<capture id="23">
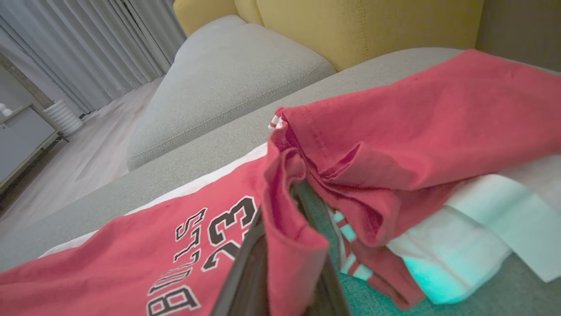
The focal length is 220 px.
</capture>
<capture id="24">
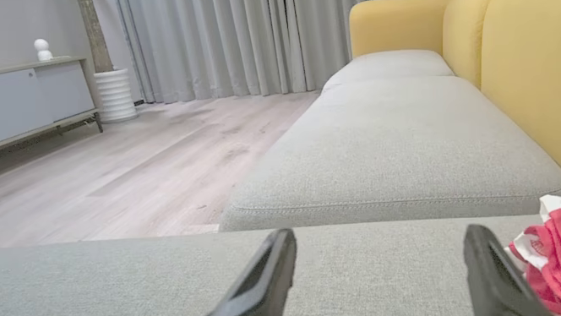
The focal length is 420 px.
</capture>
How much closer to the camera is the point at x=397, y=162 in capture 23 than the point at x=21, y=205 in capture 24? 70.9 inches.
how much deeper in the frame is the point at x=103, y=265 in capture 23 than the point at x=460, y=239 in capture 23 1.7 inches.
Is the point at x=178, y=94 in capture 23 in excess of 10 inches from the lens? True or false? True.
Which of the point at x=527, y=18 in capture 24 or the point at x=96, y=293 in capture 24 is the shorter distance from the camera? The point at x=96, y=293 in capture 24.
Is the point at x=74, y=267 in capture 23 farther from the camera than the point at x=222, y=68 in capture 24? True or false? False.
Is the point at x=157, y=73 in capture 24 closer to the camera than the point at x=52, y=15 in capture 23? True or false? False.
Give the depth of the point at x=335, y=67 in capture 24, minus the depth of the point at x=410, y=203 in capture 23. 140.4 inches.
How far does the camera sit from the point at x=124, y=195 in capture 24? 72.7 inches.
